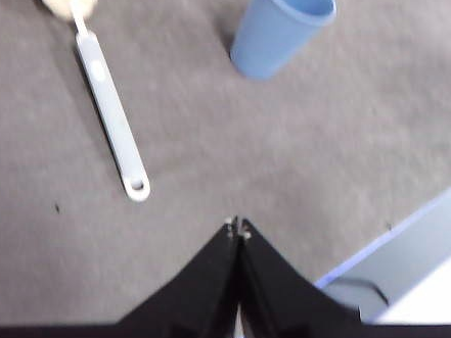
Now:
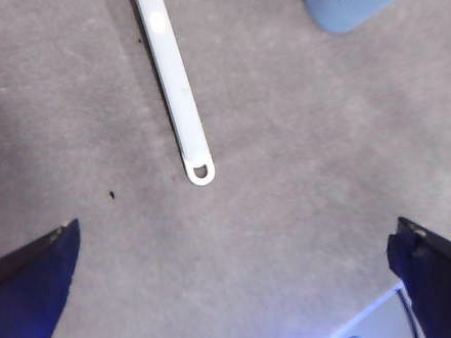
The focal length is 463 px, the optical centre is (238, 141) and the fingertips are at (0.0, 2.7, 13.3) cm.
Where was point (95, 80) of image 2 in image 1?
[43, 118]
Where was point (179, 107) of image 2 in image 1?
[117, 137]
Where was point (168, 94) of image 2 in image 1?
[108, 127]
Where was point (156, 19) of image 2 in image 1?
[97, 69]
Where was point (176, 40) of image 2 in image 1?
[115, 85]
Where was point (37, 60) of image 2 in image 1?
out of view
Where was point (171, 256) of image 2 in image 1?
[111, 257]
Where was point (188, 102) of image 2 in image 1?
[126, 133]
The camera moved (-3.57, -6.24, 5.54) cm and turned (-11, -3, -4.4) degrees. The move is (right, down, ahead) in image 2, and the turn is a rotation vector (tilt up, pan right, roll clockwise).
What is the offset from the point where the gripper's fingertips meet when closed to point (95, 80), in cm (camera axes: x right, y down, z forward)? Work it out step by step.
Match in image 1: (43, 118)
Lens distortion: small
Corrected for the turn = (43, 118) rotated by (11, 3, 4.4) degrees = (71, 14)
Disparity in y = 14 - 80 = -66 px
Pixels from centre = 14 - 141 = -127 px
Depth = (focal length × move down - pixels from centre × move ahead) / disparity = (463 × (-6.24) - (-127) × 5.54) / (-66) = (-2889.12 - (-703.58)) / (-66) = -2185.54 / (-66) = 33.1 cm
Right of the camera = (x - centre x) × depth / focal length = (95 - 238) × 33.1 / 463 = -10.2 cm
Down from the camera = (y - centre y) × depth / focal length = (80 - 141) × 33.1 / 463 = -4.4 cm
From the fingertips = (right, down, depth) - fingertips = (-10.2, -4.4, 33.1) - (0.0, 2.7, 13.3) = (-10.2, -7.1, 19.8) cm
Between the fingers? no
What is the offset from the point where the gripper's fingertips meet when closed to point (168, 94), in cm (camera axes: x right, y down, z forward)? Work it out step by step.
Match in image 1: (108, 127)
Lens distortion: small
Corrected for the turn = (108, 127) rotated by (11, 3, 4.4) degrees = (136, 28)
Disparity in y = 28 - 94 = -66 px
Pixels from centre = 28 - 141 = -113 px
Depth = (focal length × move down - pixels from centre × move ahead) / disparity = (463 × (-6.24) - (-113) × 5.54) / (-66) = (-2889.12 - (-626.02)) / (-66) = -2263.1 / (-66) = 34.3 cm
Right of the camera = (x - centre x) × depth / focal length = (168 - 238) × 34.3 / 463 = -5.2 cm
Down from the camera = (y - centre y) × depth / focal length = (94 - 141) × 34.3 / 463 = -3.5 cm
From the fingertips = (right, down, depth) - fingertips = (-5.2, -3.5, 34.3) - (0.0, 2.7, 13.3) = (-5.2, -6.2, 21.0) cm
Between the fingers? no
